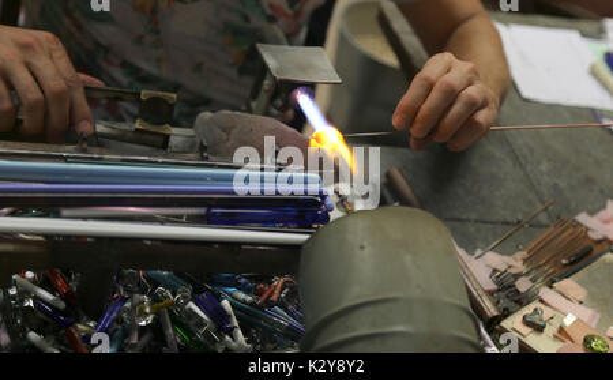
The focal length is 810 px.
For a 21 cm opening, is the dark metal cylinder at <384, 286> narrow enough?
Yep
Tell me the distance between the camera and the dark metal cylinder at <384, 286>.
56.3 cm
